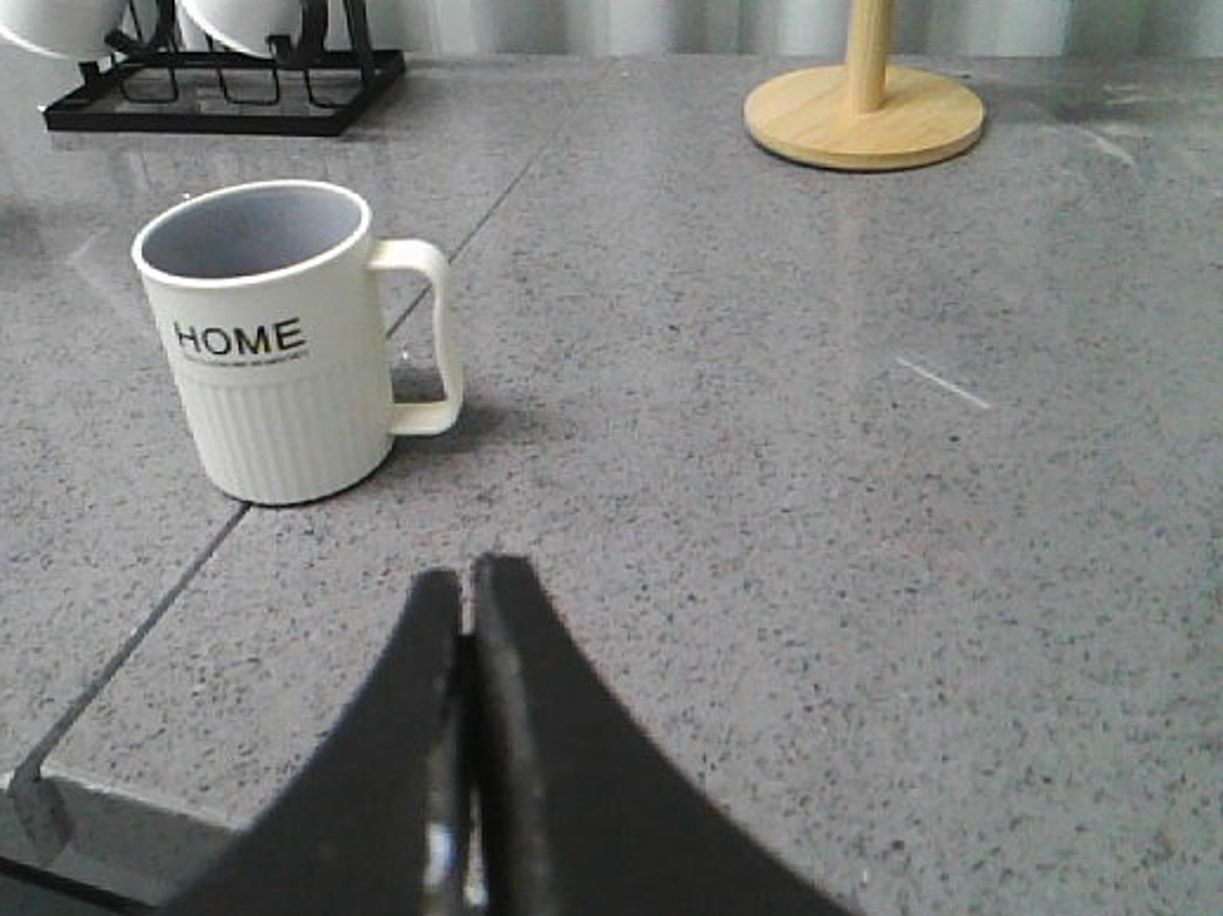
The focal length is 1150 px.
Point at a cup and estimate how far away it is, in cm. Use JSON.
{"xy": [293, 348], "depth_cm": 36.6}
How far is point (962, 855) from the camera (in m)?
0.26
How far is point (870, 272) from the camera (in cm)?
49.6
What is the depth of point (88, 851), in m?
0.33
